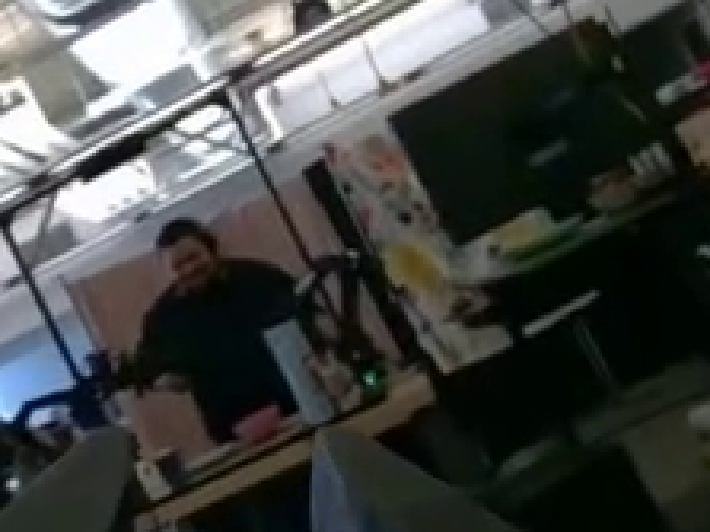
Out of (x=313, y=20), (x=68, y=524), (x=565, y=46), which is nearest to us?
(x=68, y=524)

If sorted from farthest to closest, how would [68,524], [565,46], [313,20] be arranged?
[313,20]
[565,46]
[68,524]

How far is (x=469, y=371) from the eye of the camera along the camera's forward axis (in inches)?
125.65

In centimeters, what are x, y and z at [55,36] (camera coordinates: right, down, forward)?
(-137.4, -105.9, 464.7)

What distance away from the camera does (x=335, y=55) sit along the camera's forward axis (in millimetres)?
4935

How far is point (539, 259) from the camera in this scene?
2.975 m

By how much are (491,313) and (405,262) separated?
295 mm

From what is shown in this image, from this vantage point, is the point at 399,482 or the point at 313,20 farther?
the point at 313,20

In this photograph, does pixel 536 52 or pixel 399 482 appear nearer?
pixel 399 482

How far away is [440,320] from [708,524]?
901 mm

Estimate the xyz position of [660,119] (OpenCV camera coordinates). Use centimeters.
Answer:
(76.0, -37.1, 287.4)

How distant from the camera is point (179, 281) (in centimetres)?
320.8

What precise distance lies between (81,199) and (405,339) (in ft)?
6.942

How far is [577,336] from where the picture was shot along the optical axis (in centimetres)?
350.8

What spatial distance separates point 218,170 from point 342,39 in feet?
3.092

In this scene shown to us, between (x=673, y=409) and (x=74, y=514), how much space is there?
3814mm

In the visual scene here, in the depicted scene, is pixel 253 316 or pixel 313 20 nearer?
pixel 253 316

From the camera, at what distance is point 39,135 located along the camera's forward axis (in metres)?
5.076

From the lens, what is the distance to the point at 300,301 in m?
3.001

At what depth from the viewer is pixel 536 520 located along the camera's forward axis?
7.320ft

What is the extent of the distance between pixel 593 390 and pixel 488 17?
222.2cm

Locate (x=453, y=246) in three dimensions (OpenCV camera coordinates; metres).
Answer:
(0.261, -0.052, 3.041)

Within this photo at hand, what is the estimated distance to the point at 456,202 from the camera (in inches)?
117.93
